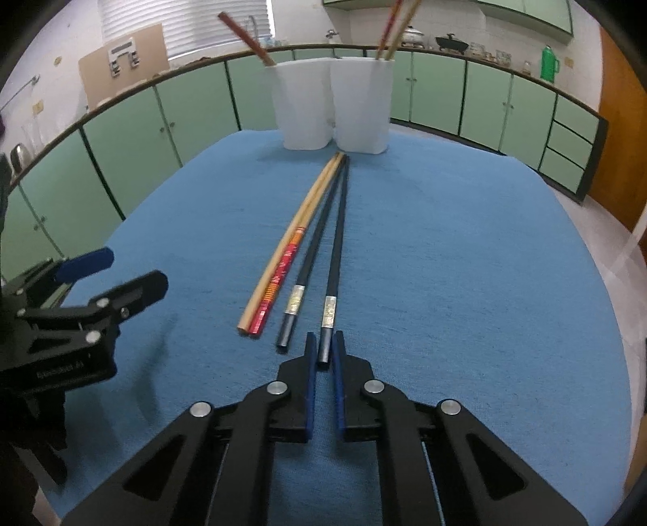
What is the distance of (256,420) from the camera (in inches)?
2.39

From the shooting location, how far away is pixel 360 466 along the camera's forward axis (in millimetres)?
84

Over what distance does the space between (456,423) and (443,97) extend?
225.7 centimetres

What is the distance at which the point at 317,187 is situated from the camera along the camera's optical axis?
0.216 m

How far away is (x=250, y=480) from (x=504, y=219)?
10.05 inches

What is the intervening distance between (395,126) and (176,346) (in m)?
2.416

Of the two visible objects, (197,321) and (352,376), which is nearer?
(352,376)

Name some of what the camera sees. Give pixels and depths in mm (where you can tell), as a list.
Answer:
- blue tablecloth (464,283): 142 mm
- silver band (329,311)

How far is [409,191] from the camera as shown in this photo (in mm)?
214

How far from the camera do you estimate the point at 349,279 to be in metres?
0.153

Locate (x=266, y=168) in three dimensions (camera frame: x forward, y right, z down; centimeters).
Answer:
(27.2, -6.8, -12.7)

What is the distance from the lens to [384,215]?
192mm

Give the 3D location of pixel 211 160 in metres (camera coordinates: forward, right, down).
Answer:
(0.320, -0.169, -0.173)

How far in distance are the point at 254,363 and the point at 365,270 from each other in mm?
87

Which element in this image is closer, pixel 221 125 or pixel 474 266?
pixel 474 266

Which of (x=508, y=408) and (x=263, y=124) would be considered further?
(x=263, y=124)

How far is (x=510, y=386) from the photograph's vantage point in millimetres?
95

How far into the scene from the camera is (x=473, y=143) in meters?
1.565
